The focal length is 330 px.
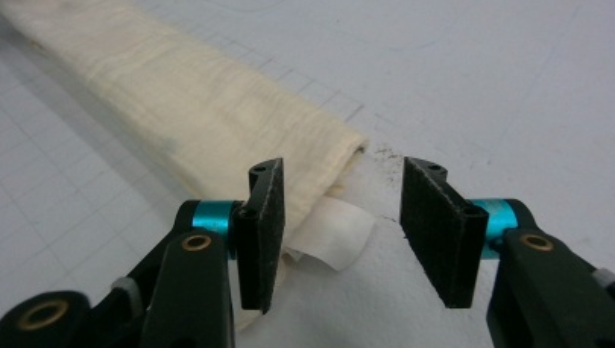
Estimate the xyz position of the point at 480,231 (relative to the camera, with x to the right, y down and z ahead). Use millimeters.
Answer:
(37, 12, 69)

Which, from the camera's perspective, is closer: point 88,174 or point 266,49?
point 88,174

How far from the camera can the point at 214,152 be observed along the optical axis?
165 mm

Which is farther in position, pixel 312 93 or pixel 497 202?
pixel 312 93

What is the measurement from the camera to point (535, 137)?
0.600ft

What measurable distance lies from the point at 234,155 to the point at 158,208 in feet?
0.148

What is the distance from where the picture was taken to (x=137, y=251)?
0.484 ft

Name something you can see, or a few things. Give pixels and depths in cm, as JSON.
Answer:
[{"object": "white tag", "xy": [333, 234], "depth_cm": 14.7}]

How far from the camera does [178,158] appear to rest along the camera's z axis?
16.3 centimetres

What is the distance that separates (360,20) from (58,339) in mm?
274

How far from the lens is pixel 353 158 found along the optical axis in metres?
0.176

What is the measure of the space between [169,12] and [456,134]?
0.829ft

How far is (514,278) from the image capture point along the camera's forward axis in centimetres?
6.3

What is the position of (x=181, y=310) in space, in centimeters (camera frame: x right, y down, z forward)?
(-2.0, 2.1, 5.1)

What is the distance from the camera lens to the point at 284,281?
137mm

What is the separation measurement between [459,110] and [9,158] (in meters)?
0.260

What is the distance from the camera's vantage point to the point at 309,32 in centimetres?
25.5
